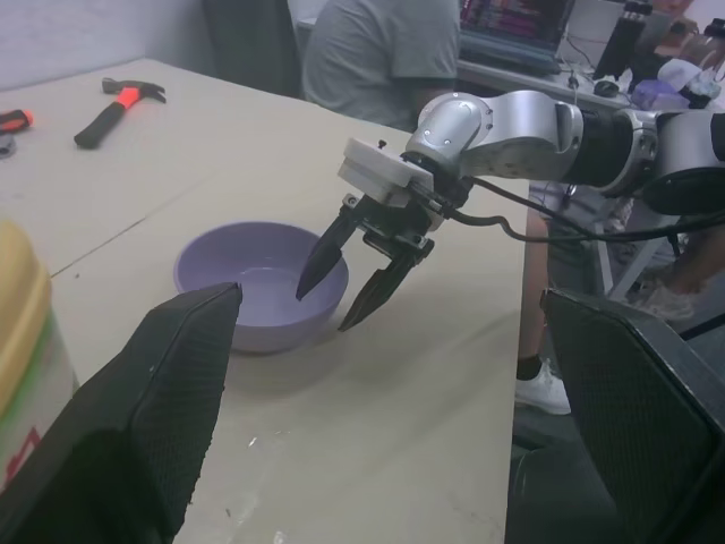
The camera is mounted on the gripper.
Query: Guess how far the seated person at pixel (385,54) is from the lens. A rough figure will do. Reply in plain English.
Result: The seated person at pixel (385,54) sits 904mm from the camera.
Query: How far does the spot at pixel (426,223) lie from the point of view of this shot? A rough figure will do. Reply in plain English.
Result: In this image, the depth of the spot at pixel (426,223) is roughly 310mm.
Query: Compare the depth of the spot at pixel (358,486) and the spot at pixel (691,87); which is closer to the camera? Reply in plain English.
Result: Comparing the spot at pixel (358,486) with the spot at pixel (691,87), the nearer to the camera is the spot at pixel (358,486).
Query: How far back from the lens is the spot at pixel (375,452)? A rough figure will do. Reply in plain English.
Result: Along the camera's viewing axis, the spot at pixel (375,452) is 290mm out.
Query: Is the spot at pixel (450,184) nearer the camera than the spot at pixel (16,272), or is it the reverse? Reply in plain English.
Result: Of the spot at pixel (16,272) and the spot at pixel (450,184), the one nearer the lens is the spot at pixel (16,272).
